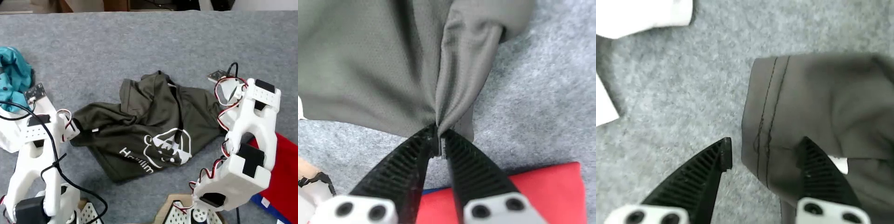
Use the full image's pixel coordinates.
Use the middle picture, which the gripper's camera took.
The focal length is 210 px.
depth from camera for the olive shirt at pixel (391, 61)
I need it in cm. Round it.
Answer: 13 cm
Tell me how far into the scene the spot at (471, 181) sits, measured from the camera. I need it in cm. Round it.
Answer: 9 cm
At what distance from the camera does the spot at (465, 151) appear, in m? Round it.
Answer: 0.11 m
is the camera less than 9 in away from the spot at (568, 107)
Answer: yes
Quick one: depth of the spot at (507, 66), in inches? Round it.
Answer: 5 in
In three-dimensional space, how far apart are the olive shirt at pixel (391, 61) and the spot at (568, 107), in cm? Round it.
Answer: 11 cm
